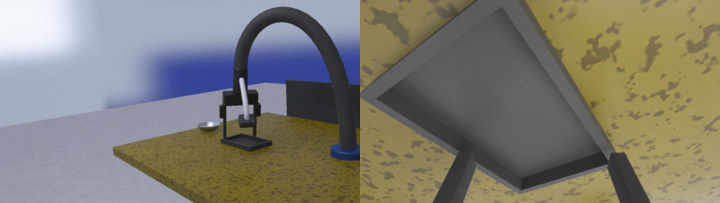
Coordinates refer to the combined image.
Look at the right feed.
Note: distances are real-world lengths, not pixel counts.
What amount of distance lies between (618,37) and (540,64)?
3.9cm

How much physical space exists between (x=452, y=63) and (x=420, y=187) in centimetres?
15.8

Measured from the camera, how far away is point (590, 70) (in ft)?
0.330

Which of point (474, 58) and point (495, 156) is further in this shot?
point (495, 156)

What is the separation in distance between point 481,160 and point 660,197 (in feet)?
0.672

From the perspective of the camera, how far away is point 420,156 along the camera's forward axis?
15.0cm

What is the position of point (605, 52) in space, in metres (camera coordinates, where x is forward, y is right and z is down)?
(0.094, 0.033, -0.024)

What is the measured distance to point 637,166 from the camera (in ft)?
0.548

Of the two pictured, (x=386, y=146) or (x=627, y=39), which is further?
(x=386, y=146)

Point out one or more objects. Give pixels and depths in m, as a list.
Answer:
- tray [496, 98]: 0.108 m

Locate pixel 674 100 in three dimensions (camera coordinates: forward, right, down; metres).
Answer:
(0.116, 0.083, 0.000)

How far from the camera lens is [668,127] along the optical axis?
5.21 inches

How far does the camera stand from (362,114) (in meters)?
0.119

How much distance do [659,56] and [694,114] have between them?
0.059 meters

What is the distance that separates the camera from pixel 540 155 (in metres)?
0.147

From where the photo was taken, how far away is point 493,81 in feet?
0.330

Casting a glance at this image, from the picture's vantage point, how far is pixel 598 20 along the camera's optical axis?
3.29 inches

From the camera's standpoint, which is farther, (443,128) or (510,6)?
(443,128)
